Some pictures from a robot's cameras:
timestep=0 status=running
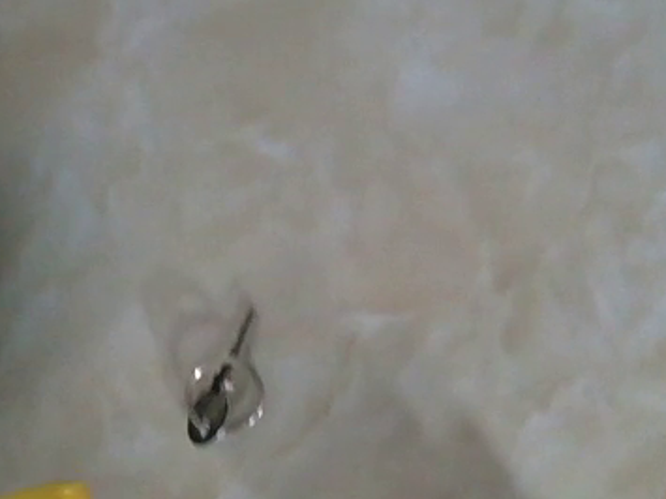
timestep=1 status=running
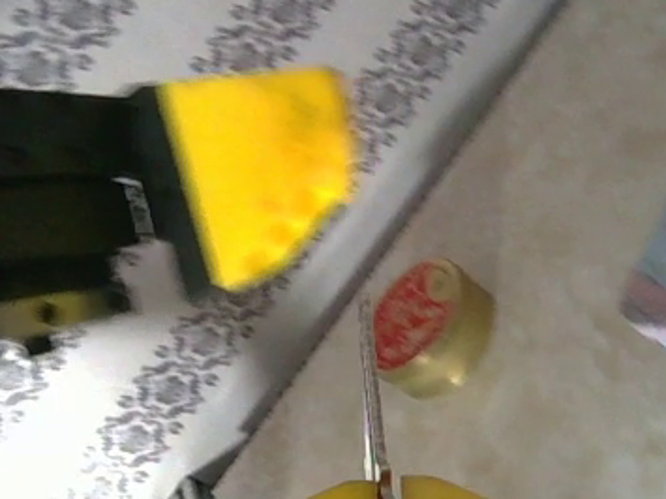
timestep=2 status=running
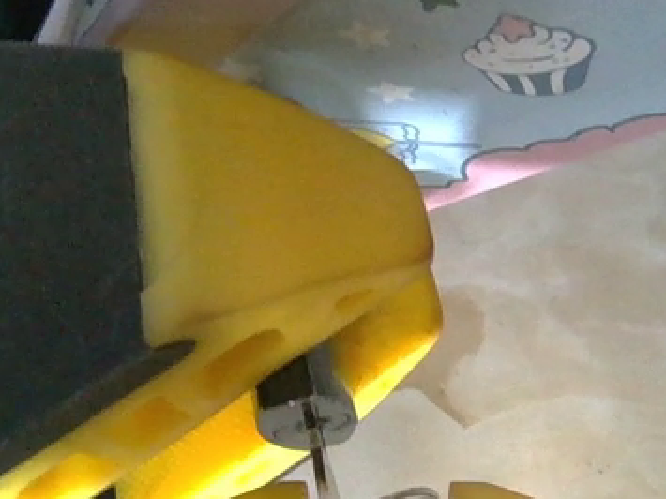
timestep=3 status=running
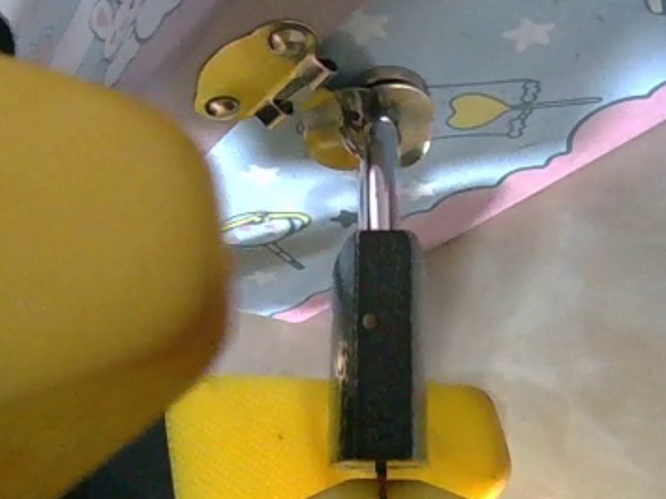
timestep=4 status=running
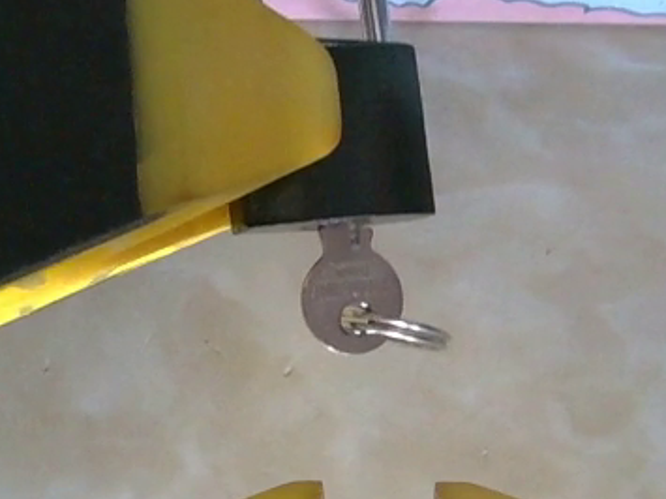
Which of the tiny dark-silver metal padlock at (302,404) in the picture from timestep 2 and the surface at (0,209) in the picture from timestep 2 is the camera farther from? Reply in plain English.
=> Measured from the camera, the farther of the tiny dark-silver metal padlock at (302,404) in the picture from timestep 2 and the surface at (0,209) in the picture from timestep 2 is the tiny dark-silver metal padlock at (302,404) in the picture from timestep 2.
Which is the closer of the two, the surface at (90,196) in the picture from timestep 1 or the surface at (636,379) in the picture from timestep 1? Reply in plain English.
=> In the depth comparison of the surface at (90,196) in the picture from timestep 1 and the surface at (636,379) in the picture from timestep 1, the closer one is the surface at (90,196) in the picture from timestep 1.
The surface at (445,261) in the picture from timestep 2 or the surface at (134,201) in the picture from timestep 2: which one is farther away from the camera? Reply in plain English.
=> Seen from the camera, of the surface at (445,261) in the picture from timestep 2 and the surface at (134,201) in the picture from timestep 2 the further one is the surface at (445,261) in the picture from timestep 2.
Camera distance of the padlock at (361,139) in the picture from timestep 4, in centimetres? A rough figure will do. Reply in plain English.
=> The estimated depth of the padlock at (361,139) in the picture from timestep 4 from the camera is 11cm.
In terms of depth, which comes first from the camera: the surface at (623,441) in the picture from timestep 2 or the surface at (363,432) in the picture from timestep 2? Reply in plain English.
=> Of the surface at (623,441) in the picture from timestep 2 and the surface at (363,432) in the picture from timestep 2, nearest the camera position is the surface at (623,441) in the picture from timestep 2.
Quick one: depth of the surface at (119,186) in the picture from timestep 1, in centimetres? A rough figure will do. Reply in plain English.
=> Measured from the camera, the surface at (119,186) in the picture from timestep 1 is 20cm away.
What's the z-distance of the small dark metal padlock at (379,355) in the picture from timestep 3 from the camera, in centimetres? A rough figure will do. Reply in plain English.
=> The scene depth at the small dark metal padlock at (379,355) in the picture from timestep 3 is 9cm.
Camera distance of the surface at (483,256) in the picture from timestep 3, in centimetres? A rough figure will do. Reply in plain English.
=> The surface at (483,256) in the picture from timestep 3 sits 15cm from the camera.
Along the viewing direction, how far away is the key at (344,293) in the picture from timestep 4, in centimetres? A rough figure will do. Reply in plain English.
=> From where the picture was taken, the key at (344,293) in the picture from timestep 4 is about 12cm away.
